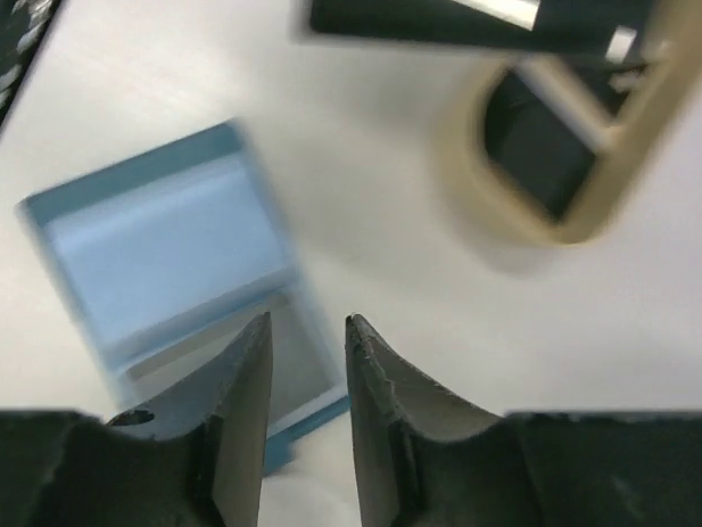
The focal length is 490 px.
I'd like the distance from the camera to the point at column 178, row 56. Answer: 22.9 cm.
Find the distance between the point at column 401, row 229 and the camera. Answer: 27.2 cm.
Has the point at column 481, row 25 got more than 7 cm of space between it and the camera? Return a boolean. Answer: True
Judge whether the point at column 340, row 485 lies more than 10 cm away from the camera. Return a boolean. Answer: True
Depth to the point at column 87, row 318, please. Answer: 21.4 cm.
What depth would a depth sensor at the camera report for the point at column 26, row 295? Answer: 20.9 cm.
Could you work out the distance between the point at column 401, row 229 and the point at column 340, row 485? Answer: 14.2 cm.
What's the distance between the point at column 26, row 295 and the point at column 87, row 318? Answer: 2.8 cm.
